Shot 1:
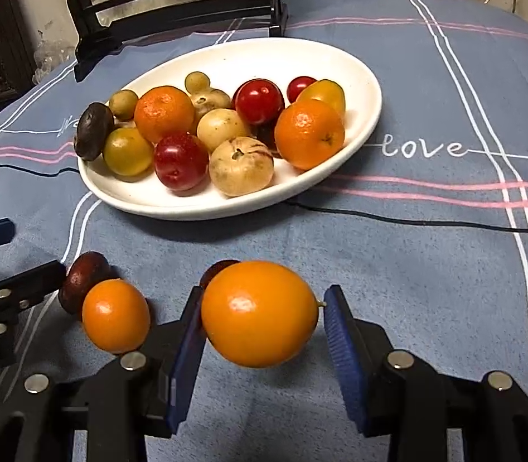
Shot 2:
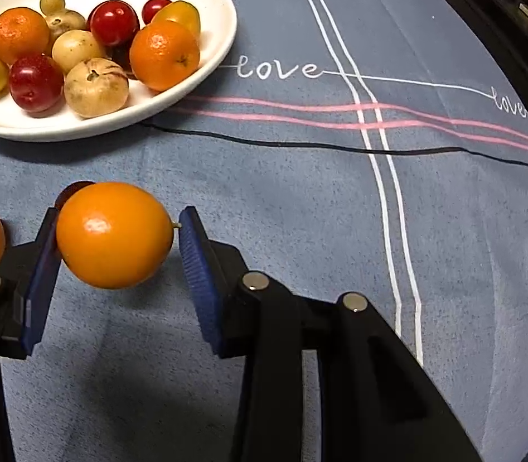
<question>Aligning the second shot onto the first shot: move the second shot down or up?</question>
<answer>down</answer>
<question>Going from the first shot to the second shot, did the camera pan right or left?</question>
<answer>right</answer>
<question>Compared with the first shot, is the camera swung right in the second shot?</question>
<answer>yes</answer>
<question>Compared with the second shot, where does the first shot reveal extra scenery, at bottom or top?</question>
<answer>top</answer>
